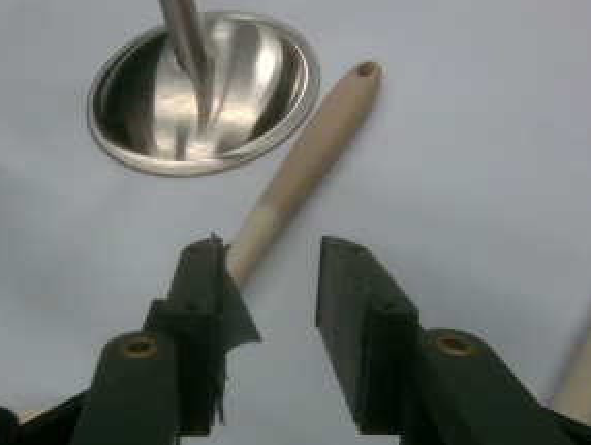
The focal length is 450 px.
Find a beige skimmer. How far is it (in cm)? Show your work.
Pixel: (306, 141)
Edges: (285, 159), (317, 182)
Size in pixels = sqrt((317 - 285)^2 + (182 - 159)^2) = 39 px
Real size ≈ 2.0 cm
Distance = focal length * real size / size in pixels = 450 * 2.0 / 39 = 23.1 cm
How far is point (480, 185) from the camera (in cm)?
22.2
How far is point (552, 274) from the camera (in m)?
0.20
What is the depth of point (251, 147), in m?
0.25
